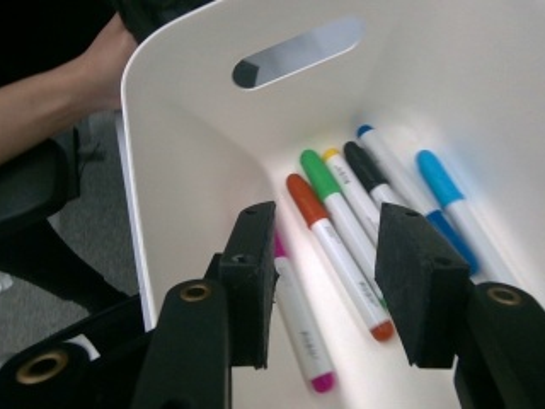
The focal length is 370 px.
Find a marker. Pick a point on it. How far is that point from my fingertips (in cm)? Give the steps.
Where the fingertips would meet: at (320, 226), depth ≈ 11.2 cm
Marker: at (375, 316), depth ≈ 23.0 cm
Forward = object depth − fingertip depth = 23.0 − 11.2 = 11.8 cm
Right of the fingertips ≈ 4.4 cm
Down from the fingertips ≈ 6.3 cm
Total distance = √(forward² + right² + down²) = √(11.8² + 4.4² + 6.3²) = 14.1 cm
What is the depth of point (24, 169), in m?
0.33
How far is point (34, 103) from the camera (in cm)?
31.2
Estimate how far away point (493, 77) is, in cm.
19.9
